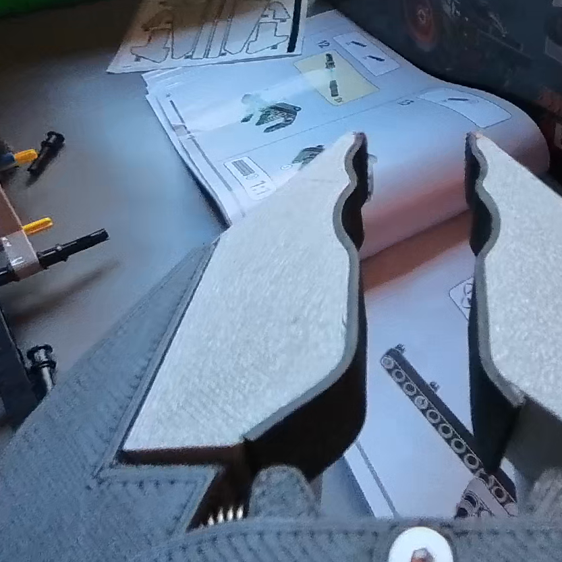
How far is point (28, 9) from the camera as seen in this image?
1.249ft

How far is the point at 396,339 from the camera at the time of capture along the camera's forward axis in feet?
0.629

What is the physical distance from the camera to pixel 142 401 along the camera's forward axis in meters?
0.078

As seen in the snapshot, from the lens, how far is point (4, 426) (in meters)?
0.214

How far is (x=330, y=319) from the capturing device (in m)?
0.083

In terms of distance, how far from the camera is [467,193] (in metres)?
0.124

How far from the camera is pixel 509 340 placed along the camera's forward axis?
7.4 cm
